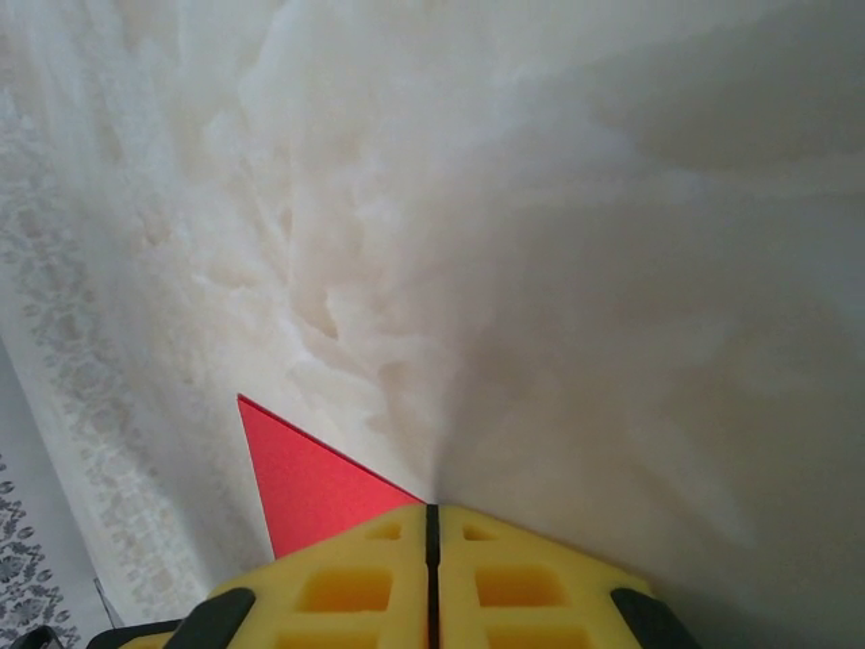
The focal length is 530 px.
Operator: What's the horizontal offset of the red paper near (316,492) from the tool tip in this view?
Robot: 2.8 centimetres left
Operator: How far forward, along the gripper's axis, is the red paper from the tips of the jaws?
Robot: 2.8 centimetres
